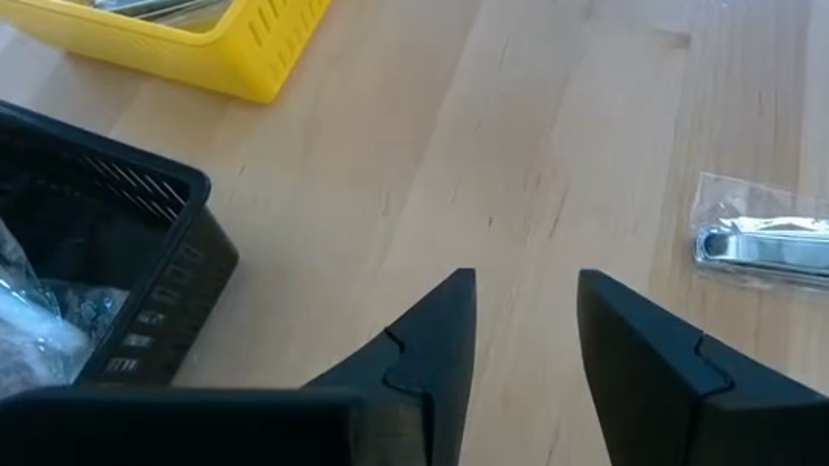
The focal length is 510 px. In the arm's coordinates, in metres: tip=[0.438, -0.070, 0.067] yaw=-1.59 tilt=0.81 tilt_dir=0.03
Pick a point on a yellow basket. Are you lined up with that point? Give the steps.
Yellow basket: at (236, 58)
Going straight down, the gripper lands at: (519, 349)
Error right in the image ~ -0.097 m
Error up in the image ~ 0.093 m
Image right, in the arm's axes = (cos(yaw), sin(yaw)) = (cos(-1.59), sin(-1.59)) = (-0.019, -1.000)
Image up, in the arm's axes = (-sin(yaw), cos(yaw)) = (1.000, -0.019)
Move = error right * image right + error up * image up = -0.097 * (-0.019, -1.000) + 0.093 * (1.000, -0.019) = (0.095, 0.095) m
New position = tip + move = (0.438, -0.070) + (0.095, 0.095) = (0.533, 0.025) m
Length of the move = sqrt(0.095**2 + 0.095**2) = 0.134 m
Lined up (within 0.02 m)? 0.134 >= 0.02, so no
